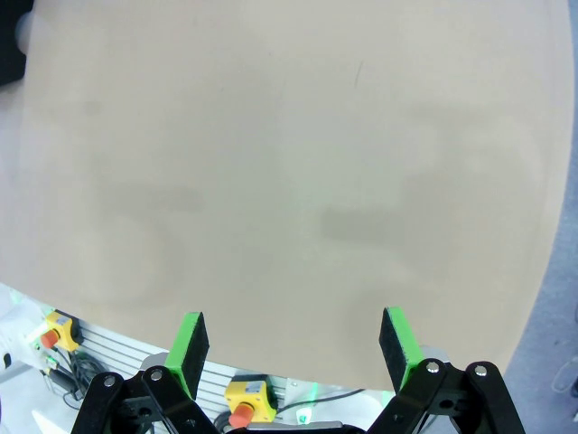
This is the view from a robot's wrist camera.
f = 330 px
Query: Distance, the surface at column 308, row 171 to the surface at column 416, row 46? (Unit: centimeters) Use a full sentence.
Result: From the surface at column 308, row 171 to the surface at column 416, row 46 it is 16.3 centimetres.
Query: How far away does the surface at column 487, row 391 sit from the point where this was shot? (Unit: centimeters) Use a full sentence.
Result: In camera coordinates, the surface at column 487, row 391 has a depth of 7.1 centimetres.
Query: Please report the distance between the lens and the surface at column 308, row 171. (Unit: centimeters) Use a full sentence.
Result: In camera coordinates, the surface at column 308, row 171 has a depth of 31.7 centimetres.
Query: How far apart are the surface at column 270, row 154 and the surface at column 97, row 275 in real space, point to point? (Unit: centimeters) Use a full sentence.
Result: The 3D distance between the surface at column 270, row 154 and the surface at column 97, row 275 comes to 30.7 centimetres.
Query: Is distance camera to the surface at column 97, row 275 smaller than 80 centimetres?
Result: Yes.
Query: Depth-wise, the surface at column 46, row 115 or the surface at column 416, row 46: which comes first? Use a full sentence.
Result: From the camera's viewpoint, the closer of the surface at column 46, row 115 and the surface at column 416, row 46 is the surface at column 416, row 46.
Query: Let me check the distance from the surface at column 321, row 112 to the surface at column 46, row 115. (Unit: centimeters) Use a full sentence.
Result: The direct distance between the surface at column 321, row 112 and the surface at column 46, row 115 works out to 38.6 centimetres.
